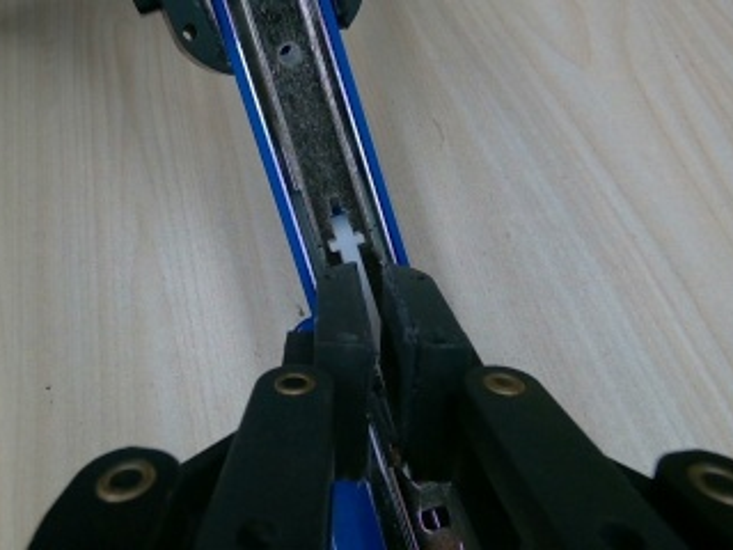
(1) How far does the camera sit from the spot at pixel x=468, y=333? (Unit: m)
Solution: 0.153
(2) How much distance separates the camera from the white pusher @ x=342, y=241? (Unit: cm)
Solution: 10.4
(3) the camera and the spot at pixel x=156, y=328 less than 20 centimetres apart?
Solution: yep
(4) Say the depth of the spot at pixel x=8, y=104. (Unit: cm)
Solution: 19.3
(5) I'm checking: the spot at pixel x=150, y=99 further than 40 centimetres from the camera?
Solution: nope
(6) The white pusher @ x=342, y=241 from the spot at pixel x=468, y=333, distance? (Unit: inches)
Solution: 2.6
